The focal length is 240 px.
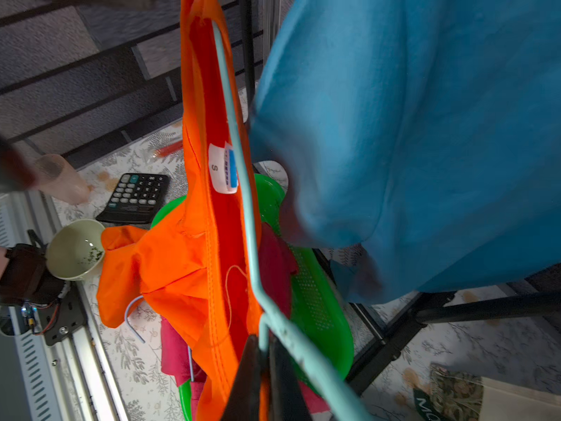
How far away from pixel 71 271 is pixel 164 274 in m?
0.275

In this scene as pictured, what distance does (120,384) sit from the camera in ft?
1.292

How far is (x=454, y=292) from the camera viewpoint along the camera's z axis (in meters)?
0.494

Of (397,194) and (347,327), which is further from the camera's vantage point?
(347,327)

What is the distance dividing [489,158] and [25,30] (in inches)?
27.15

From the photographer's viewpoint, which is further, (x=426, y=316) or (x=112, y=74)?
(x=112, y=74)

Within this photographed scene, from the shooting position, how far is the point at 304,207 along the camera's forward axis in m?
0.156

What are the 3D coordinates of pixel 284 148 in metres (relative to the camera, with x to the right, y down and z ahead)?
(0.002, -0.034, 0.141)

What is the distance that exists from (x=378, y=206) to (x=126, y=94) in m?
0.689

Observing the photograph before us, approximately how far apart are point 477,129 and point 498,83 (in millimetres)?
21

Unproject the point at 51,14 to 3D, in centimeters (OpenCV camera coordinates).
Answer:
(-42.3, -33.7, 40.4)

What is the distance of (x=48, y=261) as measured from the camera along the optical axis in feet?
1.336

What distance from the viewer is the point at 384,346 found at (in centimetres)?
42.6

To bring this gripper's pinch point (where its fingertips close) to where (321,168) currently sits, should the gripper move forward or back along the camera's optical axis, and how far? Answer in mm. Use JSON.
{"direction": "forward", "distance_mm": 31}

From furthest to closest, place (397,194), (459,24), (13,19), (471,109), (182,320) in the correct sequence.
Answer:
1. (13,19)
2. (182,320)
3. (397,194)
4. (471,109)
5. (459,24)

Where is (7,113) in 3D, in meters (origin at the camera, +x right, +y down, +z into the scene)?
(-0.573, -0.189, 0.451)

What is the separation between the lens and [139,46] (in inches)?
20.83

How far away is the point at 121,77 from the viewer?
54.6 cm

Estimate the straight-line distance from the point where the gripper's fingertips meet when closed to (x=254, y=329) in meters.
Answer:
0.014

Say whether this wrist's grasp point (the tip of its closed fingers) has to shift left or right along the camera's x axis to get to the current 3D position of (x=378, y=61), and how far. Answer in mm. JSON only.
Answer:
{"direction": "right", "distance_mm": 40}

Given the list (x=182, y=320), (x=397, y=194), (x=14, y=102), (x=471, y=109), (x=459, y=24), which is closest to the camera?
(x=459, y=24)

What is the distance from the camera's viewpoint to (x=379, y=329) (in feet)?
1.470

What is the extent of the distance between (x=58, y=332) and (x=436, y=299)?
718mm

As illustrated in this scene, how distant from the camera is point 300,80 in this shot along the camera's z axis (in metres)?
0.104

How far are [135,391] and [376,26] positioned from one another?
552 mm

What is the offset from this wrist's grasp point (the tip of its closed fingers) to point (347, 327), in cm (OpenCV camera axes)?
(11.1, 12.1, 28.5)
